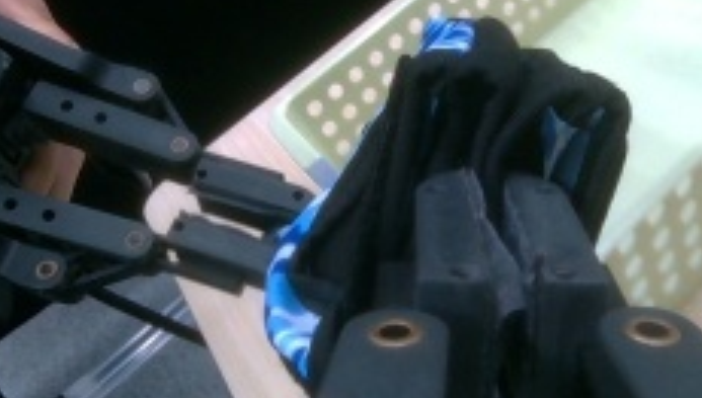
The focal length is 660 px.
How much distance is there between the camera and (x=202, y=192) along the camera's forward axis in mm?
194

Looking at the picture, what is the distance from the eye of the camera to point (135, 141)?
196mm

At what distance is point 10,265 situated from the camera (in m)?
0.182

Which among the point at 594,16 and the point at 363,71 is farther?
the point at 594,16

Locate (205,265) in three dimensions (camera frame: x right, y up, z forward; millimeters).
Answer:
(-40, -18, 189)

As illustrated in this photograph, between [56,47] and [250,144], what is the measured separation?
31.1 cm

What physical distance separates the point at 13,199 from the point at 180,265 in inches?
1.85

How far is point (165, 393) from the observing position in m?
1.375

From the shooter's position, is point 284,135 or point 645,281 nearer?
point 645,281

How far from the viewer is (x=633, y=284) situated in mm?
234

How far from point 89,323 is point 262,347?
55.87 inches

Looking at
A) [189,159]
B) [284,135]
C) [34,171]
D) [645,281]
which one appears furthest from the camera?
[284,135]

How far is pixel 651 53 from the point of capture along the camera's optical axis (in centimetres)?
36.9

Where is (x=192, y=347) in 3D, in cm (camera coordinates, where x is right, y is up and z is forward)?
(-32.2, -30.8, 142.2)

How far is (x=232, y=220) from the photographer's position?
200 mm

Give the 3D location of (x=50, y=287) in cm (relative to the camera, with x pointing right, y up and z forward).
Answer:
(-7.7, -2.3, 18.0)

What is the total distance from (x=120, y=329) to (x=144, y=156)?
1.491 meters

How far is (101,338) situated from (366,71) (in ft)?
4.589

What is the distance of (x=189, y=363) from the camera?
55.22 inches

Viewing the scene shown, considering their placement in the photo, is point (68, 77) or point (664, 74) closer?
point (68, 77)

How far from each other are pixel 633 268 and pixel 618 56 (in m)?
0.197

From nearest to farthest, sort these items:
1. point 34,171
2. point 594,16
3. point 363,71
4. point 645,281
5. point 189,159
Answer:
point 189,159 → point 34,171 → point 645,281 → point 363,71 → point 594,16

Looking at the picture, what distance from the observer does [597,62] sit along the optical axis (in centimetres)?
38.5
